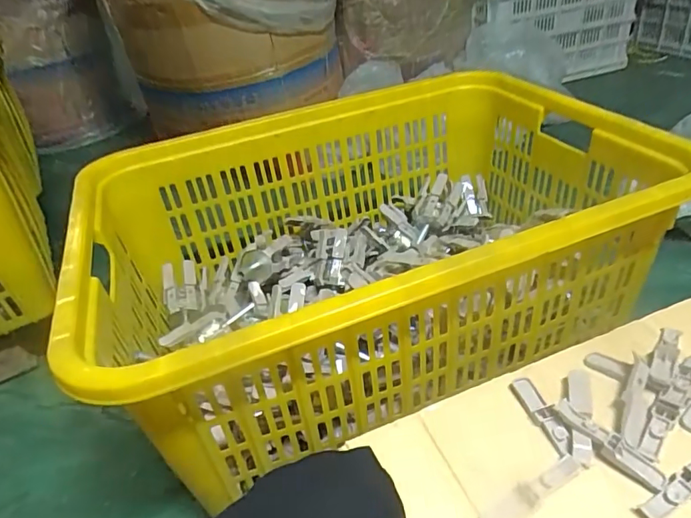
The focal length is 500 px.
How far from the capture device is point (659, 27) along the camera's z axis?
6.872 ft

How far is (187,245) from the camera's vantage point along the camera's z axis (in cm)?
95.3

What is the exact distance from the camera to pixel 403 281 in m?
0.495

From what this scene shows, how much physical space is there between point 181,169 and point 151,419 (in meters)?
0.498

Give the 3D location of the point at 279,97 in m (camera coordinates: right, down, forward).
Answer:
(-0.169, -0.414, 1.276)

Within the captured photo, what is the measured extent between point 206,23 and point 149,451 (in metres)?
0.902

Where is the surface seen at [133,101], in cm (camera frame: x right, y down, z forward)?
(-74.4, -55.2, 176.2)

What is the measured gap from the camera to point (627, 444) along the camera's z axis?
42.5 cm

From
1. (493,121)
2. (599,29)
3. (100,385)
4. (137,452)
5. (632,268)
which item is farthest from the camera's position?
(599,29)

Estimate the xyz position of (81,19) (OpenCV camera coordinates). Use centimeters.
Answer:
(-80.4, -72.9, 153.4)

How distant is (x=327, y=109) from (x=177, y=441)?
2.110ft

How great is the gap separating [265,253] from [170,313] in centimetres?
19.8

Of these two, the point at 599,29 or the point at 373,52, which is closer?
the point at 373,52

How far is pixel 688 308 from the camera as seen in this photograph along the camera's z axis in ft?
1.838

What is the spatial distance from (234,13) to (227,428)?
934 mm

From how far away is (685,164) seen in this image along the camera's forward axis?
679mm

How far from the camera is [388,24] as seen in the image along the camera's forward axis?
1638 millimetres

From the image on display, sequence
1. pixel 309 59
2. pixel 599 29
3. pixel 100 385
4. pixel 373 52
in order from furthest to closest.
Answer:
1. pixel 599 29
2. pixel 373 52
3. pixel 309 59
4. pixel 100 385

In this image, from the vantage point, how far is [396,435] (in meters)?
0.479

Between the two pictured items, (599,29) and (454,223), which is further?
(599,29)

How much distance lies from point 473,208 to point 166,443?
2.551 ft

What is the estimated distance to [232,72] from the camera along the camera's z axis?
49.48 inches

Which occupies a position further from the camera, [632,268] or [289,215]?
[289,215]
